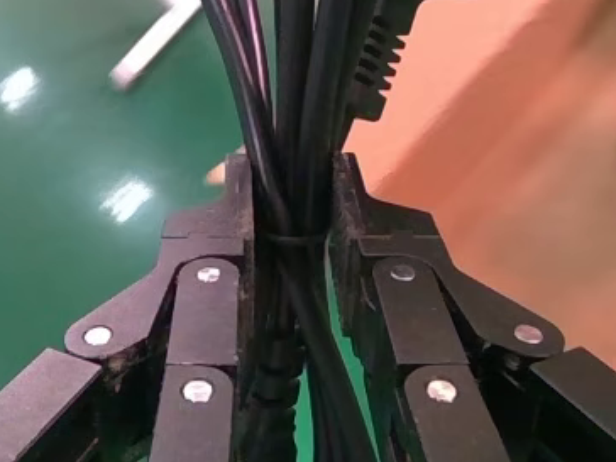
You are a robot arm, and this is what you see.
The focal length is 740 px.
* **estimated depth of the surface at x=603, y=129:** 39.0 centimeters
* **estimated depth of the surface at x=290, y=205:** 14.9 centimeters
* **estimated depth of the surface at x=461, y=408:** 9.5 centimeters
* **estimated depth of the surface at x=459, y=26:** 40.4 centimeters
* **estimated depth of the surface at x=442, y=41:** 40.5 centimeters
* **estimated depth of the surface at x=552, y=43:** 39.7 centimeters
